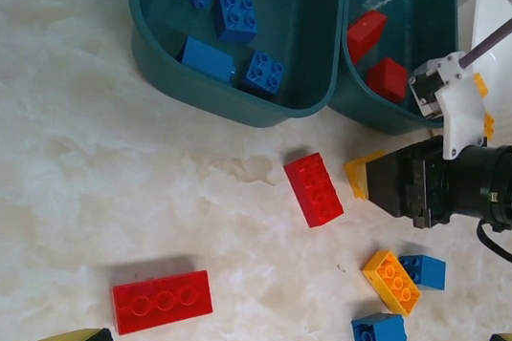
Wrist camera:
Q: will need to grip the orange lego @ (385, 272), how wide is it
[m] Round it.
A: Just about 0.04 m.
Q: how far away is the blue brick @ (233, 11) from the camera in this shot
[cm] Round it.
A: I'd say 32 cm.
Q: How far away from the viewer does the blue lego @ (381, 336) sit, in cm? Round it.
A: Looks like 35 cm.
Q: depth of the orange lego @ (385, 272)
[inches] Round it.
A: I'd say 15 in.
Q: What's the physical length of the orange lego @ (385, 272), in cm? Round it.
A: Looks like 7 cm.
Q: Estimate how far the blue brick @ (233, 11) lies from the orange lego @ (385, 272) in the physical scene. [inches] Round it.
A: Roughly 11 in in a straight line.
